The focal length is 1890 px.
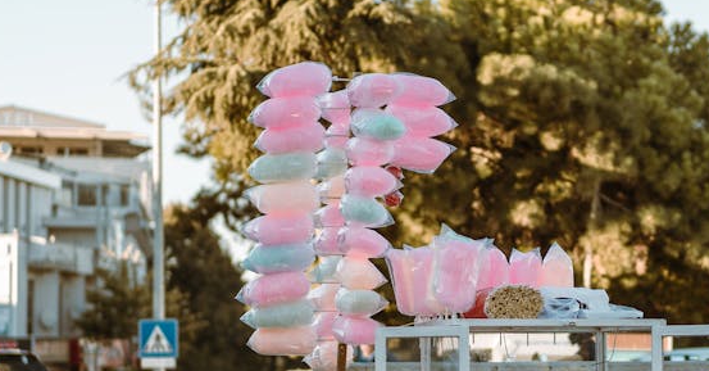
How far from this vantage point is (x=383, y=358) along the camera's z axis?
786 cm

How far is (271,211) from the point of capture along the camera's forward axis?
8.58m

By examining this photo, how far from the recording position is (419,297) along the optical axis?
8.04 m

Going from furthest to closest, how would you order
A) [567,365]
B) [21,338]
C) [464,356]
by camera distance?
[21,338]
[567,365]
[464,356]

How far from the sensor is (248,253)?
8737mm

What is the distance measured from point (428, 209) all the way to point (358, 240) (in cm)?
2313

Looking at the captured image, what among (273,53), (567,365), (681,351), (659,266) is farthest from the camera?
(659,266)

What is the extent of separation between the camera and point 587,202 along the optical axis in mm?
33230

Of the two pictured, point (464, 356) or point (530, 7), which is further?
point (530, 7)

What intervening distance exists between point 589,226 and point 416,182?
3.73 metres

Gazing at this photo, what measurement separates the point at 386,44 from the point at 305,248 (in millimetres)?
19993

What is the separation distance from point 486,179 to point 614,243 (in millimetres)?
2586

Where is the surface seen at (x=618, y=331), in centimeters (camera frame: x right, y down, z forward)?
(121, 67, 858)

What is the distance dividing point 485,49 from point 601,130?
2539 millimetres

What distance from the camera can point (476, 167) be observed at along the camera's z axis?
31.9 m

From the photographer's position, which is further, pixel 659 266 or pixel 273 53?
pixel 659 266

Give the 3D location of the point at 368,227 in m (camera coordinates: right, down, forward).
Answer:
(0.06, 0.19, 8.47)

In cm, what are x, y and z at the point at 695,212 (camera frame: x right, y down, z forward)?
(621, 49, 3421)

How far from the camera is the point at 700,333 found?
7.72 m

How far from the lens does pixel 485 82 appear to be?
32.0 meters

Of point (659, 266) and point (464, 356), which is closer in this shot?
point (464, 356)

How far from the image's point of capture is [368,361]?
10.2 m

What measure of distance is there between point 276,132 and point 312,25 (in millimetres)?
19256
